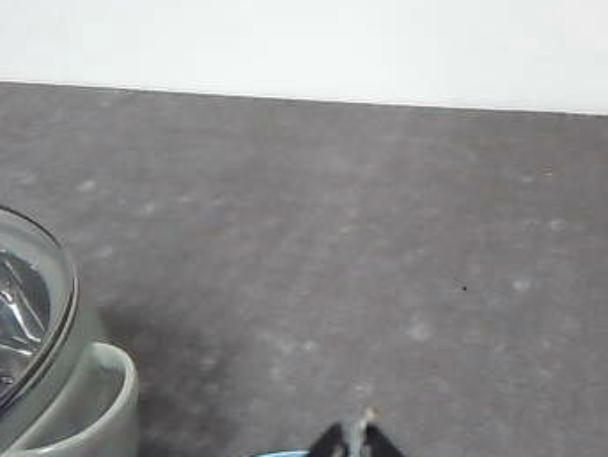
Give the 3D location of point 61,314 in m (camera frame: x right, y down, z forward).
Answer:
(-0.111, 0.040, 0.374)

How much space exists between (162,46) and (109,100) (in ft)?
0.272

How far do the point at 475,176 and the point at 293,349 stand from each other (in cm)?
25.5

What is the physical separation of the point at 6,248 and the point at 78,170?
329 mm

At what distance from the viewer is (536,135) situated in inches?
28.90

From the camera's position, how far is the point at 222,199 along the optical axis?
0.702m

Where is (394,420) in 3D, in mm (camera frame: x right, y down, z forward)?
(54, 116, 471)

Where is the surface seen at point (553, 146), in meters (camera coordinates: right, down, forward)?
(0.225, -0.074, 0.715)

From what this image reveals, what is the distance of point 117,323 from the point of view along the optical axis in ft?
1.890

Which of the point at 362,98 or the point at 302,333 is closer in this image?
the point at 302,333

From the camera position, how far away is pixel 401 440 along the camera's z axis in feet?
1.503

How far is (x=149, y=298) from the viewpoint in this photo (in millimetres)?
596

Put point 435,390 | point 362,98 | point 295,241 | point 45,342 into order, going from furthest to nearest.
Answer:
point 362,98 → point 295,241 → point 435,390 → point 45,342

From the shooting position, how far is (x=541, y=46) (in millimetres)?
745

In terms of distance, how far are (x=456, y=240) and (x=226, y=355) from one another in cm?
20.3

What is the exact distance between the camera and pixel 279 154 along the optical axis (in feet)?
2.479

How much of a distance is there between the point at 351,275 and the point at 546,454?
0.209 meters

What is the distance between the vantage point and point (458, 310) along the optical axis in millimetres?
545

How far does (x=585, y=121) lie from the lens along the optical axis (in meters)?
0.747

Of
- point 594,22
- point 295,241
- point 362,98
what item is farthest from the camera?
point 362,98

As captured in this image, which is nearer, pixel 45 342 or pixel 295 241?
pixel 45 342

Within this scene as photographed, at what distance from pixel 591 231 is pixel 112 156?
44.8 centimetres

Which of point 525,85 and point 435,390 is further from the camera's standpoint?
point 525,85
